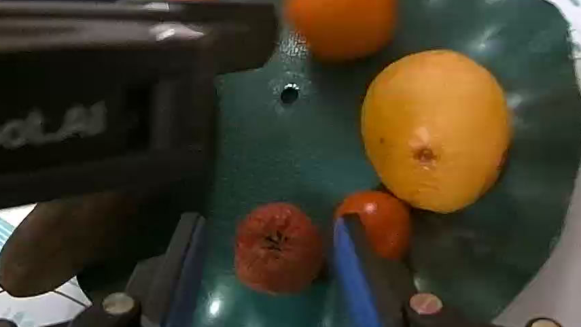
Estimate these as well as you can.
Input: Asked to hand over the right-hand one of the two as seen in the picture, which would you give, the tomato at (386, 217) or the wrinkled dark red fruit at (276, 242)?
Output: The tomato.
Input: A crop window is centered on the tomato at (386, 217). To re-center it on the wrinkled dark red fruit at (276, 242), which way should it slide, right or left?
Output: Left.
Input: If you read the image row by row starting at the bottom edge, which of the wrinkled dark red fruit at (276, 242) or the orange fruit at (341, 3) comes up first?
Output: The wrinkled dark red fruit.
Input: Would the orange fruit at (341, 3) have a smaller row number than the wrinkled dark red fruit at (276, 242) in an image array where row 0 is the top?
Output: Yes.
